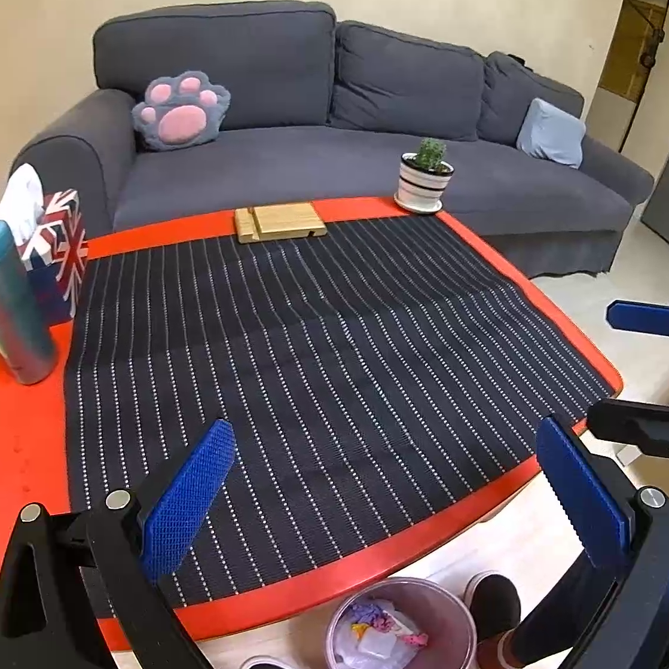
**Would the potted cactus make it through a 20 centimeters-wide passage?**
yep

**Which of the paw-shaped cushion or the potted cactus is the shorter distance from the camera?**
the potted cactus

